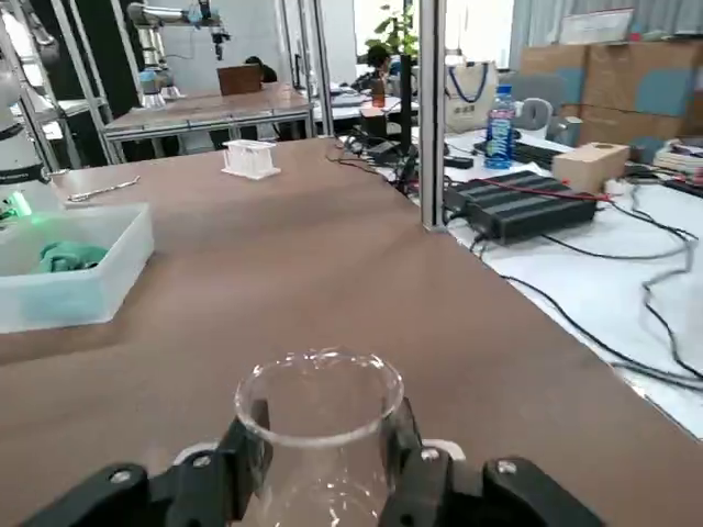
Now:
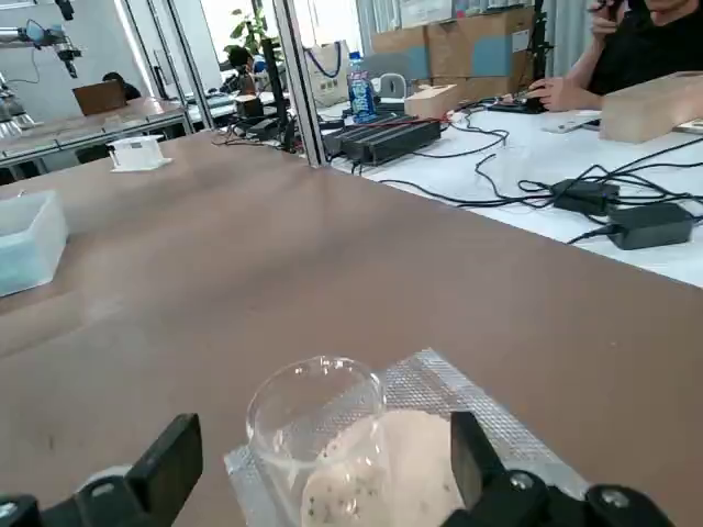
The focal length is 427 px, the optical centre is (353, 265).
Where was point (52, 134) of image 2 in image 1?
[188, 112]
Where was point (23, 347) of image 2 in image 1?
[45, 424]
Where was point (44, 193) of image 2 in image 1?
[137, 206]
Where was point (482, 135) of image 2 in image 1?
[655, 230]
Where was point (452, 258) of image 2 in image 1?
[599, 489]
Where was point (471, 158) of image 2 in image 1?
[636, 270]
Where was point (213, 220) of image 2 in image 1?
[296, 279]
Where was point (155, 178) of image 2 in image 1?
[258, 192]
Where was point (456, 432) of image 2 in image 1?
on the gripper
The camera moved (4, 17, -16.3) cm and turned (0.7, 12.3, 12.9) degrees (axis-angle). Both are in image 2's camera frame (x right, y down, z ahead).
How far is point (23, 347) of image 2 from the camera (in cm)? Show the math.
In image 1: (45, 424)
Lens distortion: small
Without the rotation = (45, 424) rotated by (-0.7, -12.3, -12.9) degrees = (-66, 553)
Shift in y = 553 - 347 = 206 px
Pixels from centre = 553 - 265 = 288 px
Depth = (focal length · move down - pixels from centre · move ahead) / shift = (427 · 17 - 288 · (-16.3)) / 206 = (7259 - (-4694.4)) / 206 = 11953.4 / 206 = 58.0 cm
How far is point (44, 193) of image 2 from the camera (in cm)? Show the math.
In image 1: (137, 206)
Lens distortion: small
Without the rotation = (137, 206) rotated by (-0.7, -12.3, -12.9) degrees = (-2, 271)
Shift in y = 271 - 193 = 78 px
Pixels from centre = 271 - 265 = 6 px
Depth = (focal length · move down - pixels from centre · move ahead) / shift = (427 · 17 - 6 · (-16.3)) / 78 = (7259 - (-97.8)) / 78 = 7356.8 / 78 = 94.3 cm
